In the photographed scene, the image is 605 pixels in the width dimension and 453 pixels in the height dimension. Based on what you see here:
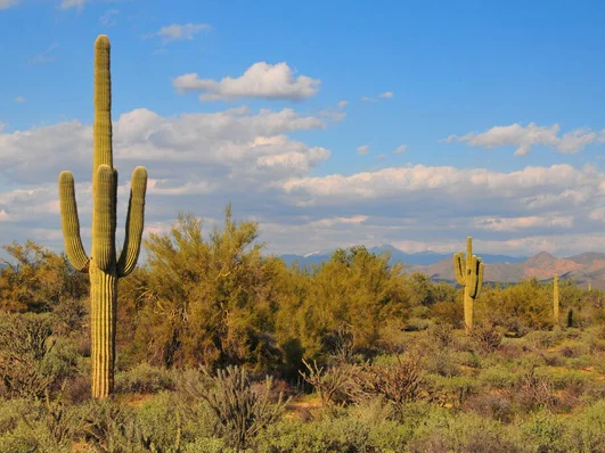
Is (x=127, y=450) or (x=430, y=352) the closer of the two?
(x=127, y=450)

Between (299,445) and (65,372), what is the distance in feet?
29.5

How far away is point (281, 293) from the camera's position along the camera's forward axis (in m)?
17.3

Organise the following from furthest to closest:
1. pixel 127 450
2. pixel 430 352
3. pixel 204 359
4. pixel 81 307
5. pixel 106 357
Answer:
1. pixel 81 307
2. pixel 430 352
3. pixel 204 359
4. pixel 106 357
5. pixel 127 450

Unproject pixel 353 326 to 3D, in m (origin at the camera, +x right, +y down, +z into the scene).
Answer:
(1.95, 3.79, 22.90)

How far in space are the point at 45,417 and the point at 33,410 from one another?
1.06 meters

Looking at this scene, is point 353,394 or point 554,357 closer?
point 353,394

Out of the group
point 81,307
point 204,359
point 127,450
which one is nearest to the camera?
point 127,450

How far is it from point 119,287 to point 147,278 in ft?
2.95

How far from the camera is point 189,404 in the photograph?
11458mm

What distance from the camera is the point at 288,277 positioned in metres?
19.3

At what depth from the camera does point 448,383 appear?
15724 mm

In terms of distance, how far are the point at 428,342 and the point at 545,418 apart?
13825 mm

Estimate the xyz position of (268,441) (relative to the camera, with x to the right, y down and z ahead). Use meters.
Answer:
(-0.50, 3.13, 8.82)

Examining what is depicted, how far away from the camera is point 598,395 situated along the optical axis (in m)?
14.4

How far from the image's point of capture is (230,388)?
9.44m

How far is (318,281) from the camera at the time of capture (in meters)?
25.2

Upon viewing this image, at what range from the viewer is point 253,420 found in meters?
9.44

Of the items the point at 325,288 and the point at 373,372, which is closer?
the point at 373,372

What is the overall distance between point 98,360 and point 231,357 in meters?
4.44

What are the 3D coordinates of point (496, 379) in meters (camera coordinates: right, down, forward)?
(5.34, 4.23, 16.55)

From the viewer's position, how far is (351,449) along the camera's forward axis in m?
9.22

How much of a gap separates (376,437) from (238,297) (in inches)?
282
